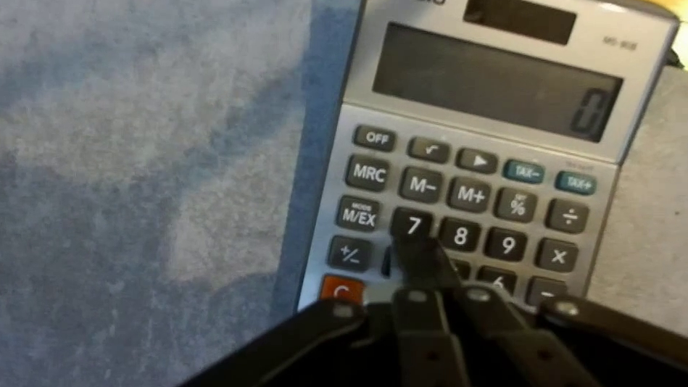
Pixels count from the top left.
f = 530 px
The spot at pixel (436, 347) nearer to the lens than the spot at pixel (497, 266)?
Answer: Yes.
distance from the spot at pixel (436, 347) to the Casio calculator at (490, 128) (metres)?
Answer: 0.108 m.
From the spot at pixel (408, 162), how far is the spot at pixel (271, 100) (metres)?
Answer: 0.054 m.
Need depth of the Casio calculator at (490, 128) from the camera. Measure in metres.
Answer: 0.188 m.
